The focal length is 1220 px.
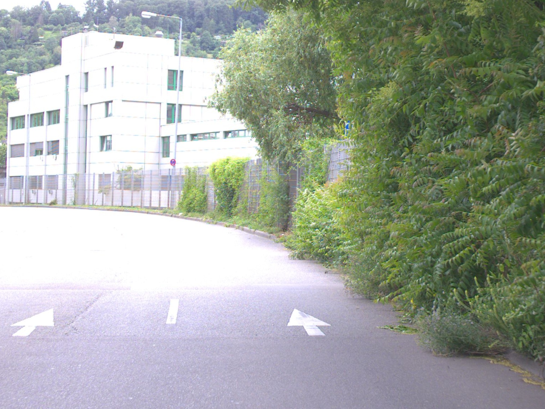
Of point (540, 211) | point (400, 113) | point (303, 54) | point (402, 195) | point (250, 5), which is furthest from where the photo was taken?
point (303, 54)

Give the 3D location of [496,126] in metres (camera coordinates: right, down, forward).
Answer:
(2.09, -0.72, 11.39)

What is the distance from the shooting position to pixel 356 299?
17.6 meters

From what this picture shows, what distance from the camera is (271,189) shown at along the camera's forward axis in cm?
4585

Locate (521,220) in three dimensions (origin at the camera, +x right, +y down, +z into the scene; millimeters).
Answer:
(1912, 120, 9346)

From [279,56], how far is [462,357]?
2602 cm

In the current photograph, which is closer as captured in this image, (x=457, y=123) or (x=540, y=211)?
(x=540, y=211)

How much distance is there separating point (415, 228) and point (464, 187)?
2.65 meters

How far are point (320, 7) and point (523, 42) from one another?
6640mm

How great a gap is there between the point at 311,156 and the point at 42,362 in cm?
2513

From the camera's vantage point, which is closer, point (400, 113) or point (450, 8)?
point (450, 8)

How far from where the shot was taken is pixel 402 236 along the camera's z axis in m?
13.5

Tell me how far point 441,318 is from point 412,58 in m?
2.98

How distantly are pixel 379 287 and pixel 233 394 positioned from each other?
760 centimetres

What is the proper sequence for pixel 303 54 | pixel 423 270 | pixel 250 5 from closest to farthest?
pixel 423 270 < pixel 250 5 < pixel 303 54

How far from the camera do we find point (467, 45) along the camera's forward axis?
12279mm

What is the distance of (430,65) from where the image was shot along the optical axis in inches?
498

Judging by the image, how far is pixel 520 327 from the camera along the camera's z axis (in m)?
10.0

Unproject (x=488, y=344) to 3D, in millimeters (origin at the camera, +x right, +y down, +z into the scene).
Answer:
(1959, 1260, 11099)

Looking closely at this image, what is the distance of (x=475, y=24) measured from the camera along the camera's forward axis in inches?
493

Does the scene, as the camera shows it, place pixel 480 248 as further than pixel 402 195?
No

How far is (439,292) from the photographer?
1227cm

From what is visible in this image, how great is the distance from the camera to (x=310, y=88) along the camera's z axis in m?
36.3
